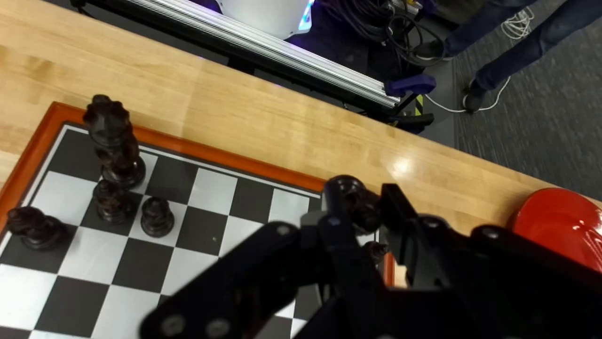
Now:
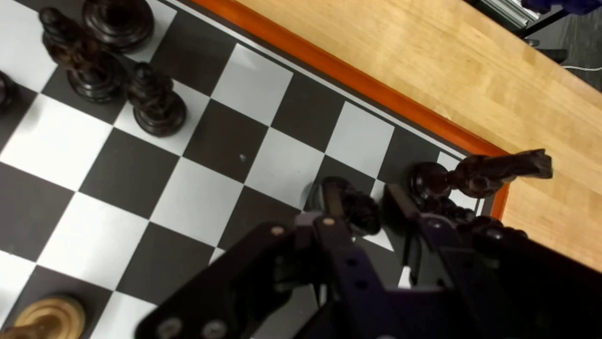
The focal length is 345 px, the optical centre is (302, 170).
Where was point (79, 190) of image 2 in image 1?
[112, 283]
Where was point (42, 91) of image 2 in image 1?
[80, 224]
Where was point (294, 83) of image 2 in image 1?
[239, 184]
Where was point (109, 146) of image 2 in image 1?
[128, 250]
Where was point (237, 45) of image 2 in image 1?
[199, 169]
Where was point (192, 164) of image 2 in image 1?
[182, 250]
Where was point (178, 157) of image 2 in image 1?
[172, 248]
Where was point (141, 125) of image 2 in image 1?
[146, 232]
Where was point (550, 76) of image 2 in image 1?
[407, 142]
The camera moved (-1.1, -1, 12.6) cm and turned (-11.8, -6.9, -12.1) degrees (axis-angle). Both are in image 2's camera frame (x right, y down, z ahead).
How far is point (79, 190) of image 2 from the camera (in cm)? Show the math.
Match in image 1: (112, 283)
Lens distortion: small
With the camera's turn undone = (112, 283) rotated by (11.8, 6.9, 12.1) degrees = (158, 171)
Shift in x = 158 − 79 = 79 px
Pixels from centre = 158 − 302 = -144 px
Depth = (focal length × move right − pixels from centre × move ahead) ÷ shift = (345 × (-1.1) − (-144) × 12.6) ÷ 79 = (-379.5 − (-1814.4)) ÷ 79 = 1434.9 ÷ 79 = 18.2 cm
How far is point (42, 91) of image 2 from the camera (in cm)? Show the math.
Match in image 1: (80, 224)
Lens distortion: small
With the camera's turn undone = (80, 224) rotated by (11.8, 6.9, 12.1) degrees = (136, 111)
Shift in x = 136 − 42 = 94 px
Pixels from centre = 136 − 302 = -166 px
Depth = (focal length × move right − pixels from centre × move ahead) ÷ shift = (345 × (-1.1) − (-166) × 12.6) ÷ 94 = (-379.5 − (-2091.6)) ÷ 94 = 1712.1 ÷ 94 = 18.2 cm
